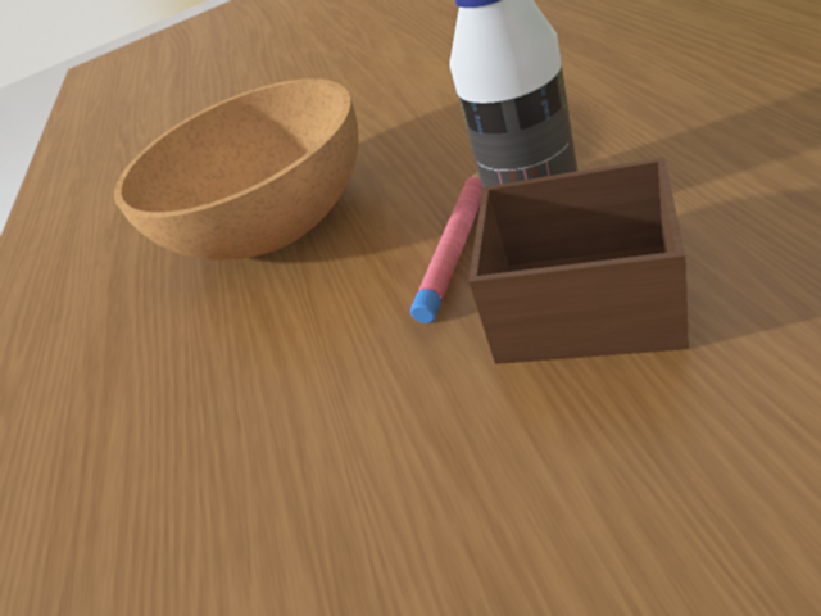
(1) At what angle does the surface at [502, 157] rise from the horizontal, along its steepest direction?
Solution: about 90 degrees
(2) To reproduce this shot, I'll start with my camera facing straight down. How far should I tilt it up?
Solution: about 51 degrees
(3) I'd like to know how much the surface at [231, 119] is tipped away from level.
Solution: about 82 degrees
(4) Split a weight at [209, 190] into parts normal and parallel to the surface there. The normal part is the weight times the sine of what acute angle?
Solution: about 44 degrees
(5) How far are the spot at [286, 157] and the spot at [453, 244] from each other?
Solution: about 17.3 cm
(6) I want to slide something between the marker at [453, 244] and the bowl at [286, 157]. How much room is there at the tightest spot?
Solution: about 6.4 cm
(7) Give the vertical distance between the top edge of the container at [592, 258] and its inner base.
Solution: about 4.4 cm
